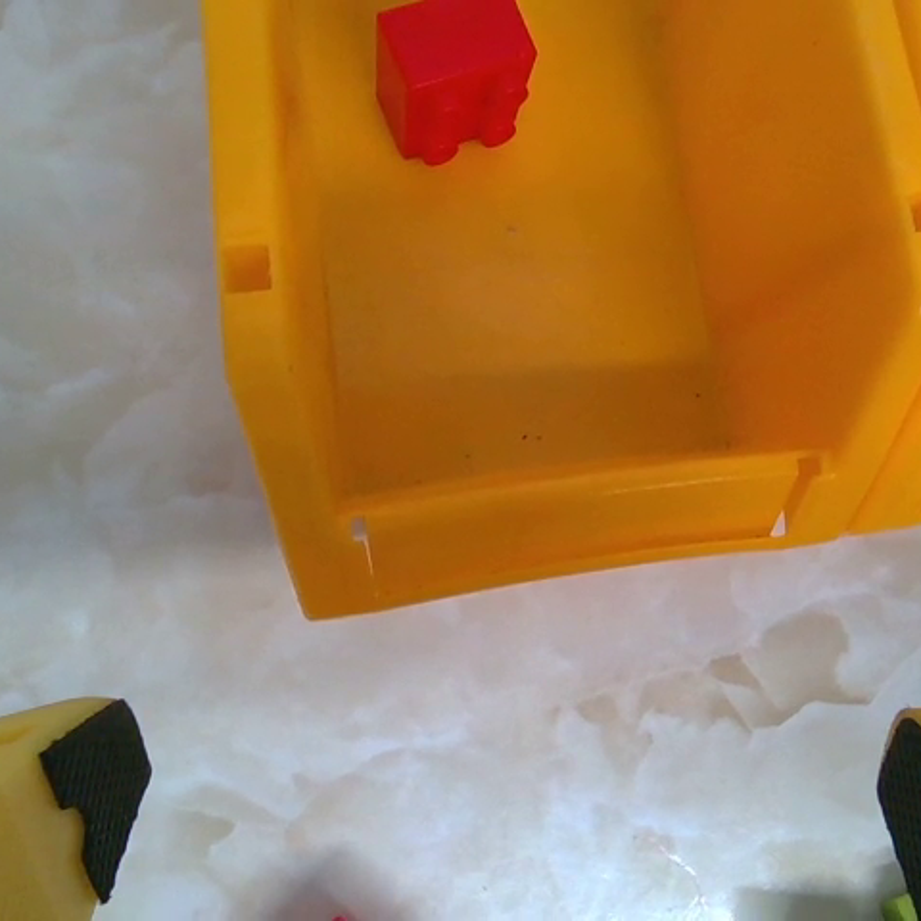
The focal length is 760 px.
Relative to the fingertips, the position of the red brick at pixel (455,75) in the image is higher.
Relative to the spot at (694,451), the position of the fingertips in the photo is lower.
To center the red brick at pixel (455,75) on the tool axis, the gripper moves 12 millimeters to the left and 77 millimeters up.
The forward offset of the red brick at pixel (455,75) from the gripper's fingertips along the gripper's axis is 119 millimeters.
